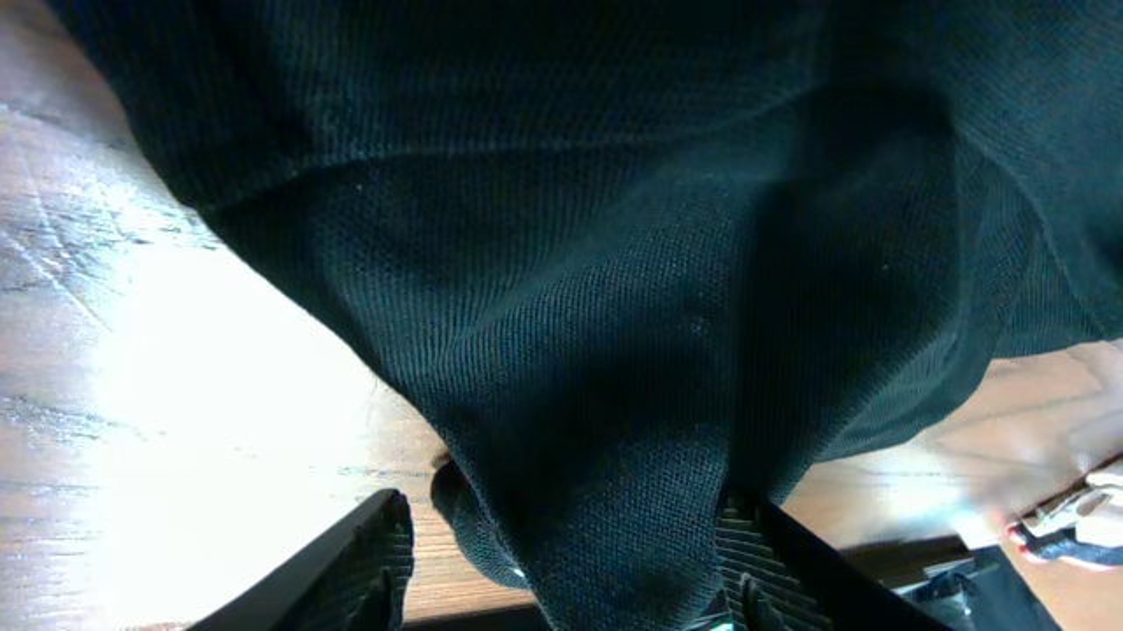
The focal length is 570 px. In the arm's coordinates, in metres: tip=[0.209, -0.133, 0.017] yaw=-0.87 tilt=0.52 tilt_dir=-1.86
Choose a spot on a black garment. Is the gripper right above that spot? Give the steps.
Black garment: pixel (650, 219)
Spot straight below the gripper: (539, 449)
Offset right in the picture ≈ 0.022 m
Offset up in the picture ≈ 0.037 m
Picture right, in the arm's axes = (cos(yaw), sin(yaw)) = (cos(-0.87), sin(-0.87)) = (0.645, -0.764)
Picture up, in the arm's axes = (-sin(yaw), cos(yaw)) = (0.764, 0.645)
Move = offset right · picture right + offset up · picture up = 0.022 · (0.645, -0.764) + 0.037 · (0.764, 0.645) = (0.042, 0.007) m
New position = tip + move = (0.209, -0.133) + (0.042, 0.007) = (0.251, -0.126) m
Length of the move = √(0.042² + 0.007²) = 0.043 m
Lined up (within 0.02 m)? 0.043 ≥ 0.02, so no
